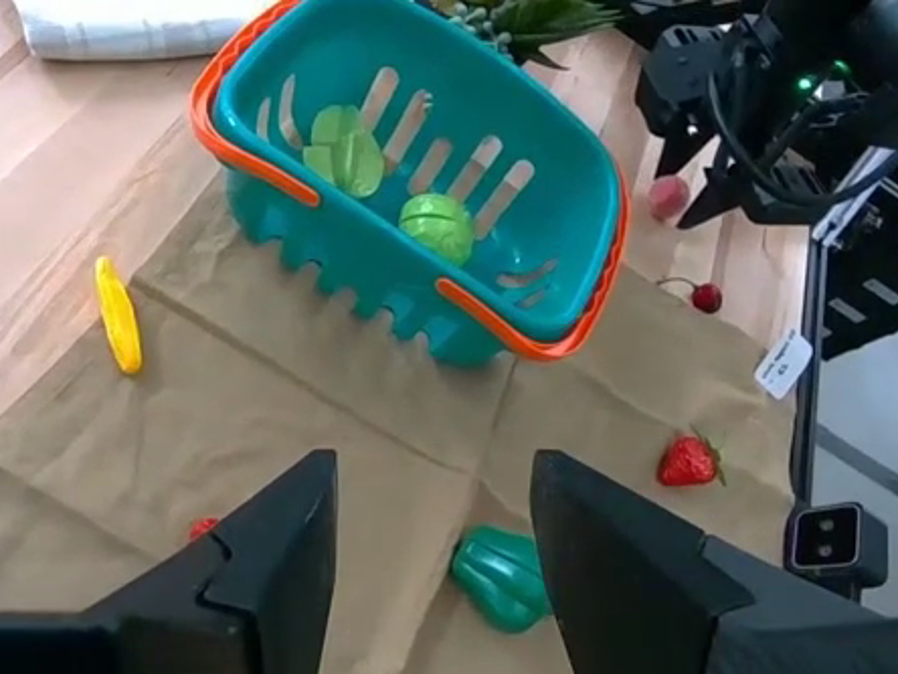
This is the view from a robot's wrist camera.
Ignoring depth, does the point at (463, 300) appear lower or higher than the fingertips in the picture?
higher
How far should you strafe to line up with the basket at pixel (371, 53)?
left 21mm
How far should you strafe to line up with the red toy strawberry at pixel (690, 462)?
right 184mm
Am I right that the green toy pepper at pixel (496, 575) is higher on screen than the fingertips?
no
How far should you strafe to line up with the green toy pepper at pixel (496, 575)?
right 45mm
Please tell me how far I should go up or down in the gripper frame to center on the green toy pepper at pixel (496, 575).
down 157mm
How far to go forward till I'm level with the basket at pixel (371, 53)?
346mm
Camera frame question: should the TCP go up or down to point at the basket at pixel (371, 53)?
up
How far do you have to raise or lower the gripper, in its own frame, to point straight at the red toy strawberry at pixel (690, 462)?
down 143mm
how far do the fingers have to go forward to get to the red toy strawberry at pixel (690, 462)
277mm
